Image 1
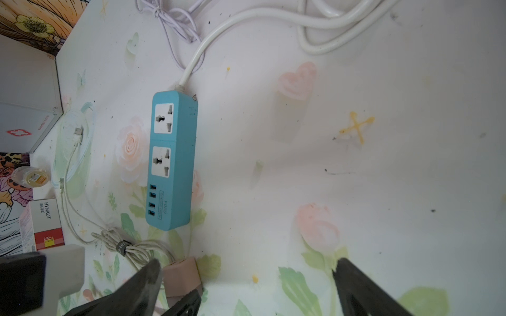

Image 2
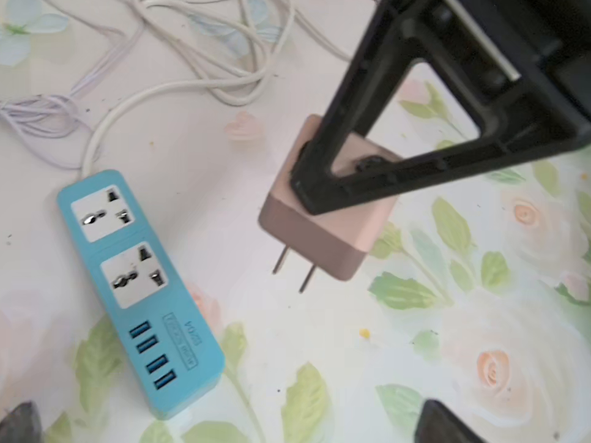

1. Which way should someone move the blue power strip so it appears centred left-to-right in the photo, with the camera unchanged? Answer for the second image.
right
